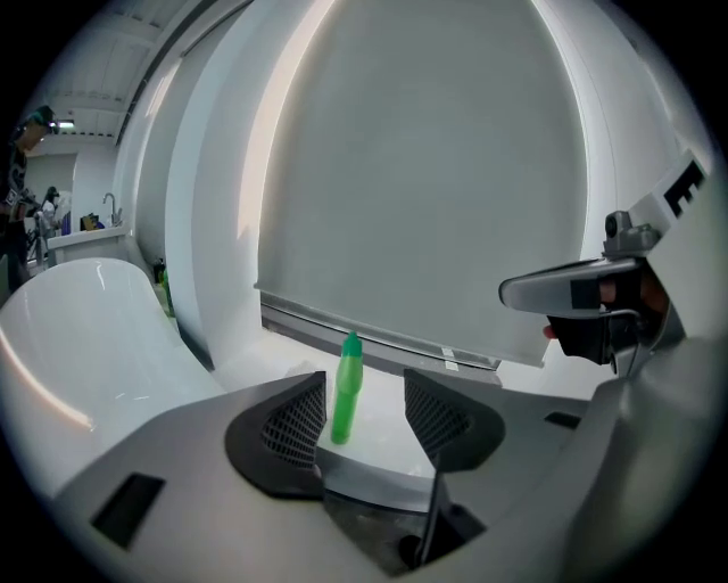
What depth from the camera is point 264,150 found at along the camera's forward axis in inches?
13.05

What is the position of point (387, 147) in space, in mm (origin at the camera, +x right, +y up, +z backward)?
(43, 273, -273)

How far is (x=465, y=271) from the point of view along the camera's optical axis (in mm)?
291

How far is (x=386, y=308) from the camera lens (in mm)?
353

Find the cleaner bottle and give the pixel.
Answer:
(344,388)

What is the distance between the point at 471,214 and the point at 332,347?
1.657 ft

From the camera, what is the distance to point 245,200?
0.344 metres

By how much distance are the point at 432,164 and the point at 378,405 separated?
21.24 inches

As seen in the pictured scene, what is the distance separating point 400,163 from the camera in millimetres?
275

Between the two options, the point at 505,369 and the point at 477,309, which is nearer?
the point at 477,309

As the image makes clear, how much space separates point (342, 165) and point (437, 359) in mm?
599

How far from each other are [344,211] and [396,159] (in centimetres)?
14.3

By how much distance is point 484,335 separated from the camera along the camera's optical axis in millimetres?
304

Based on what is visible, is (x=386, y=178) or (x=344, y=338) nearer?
(x=386, y=178)

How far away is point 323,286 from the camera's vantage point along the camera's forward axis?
0.383 meters

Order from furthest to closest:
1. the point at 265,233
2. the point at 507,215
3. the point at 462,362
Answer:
the point at 462,362, the point at 265,233, the point at 507,215

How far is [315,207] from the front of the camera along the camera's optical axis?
34.4 cm

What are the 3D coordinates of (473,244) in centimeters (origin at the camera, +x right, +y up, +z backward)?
(19.8, 8.2, -27.5)
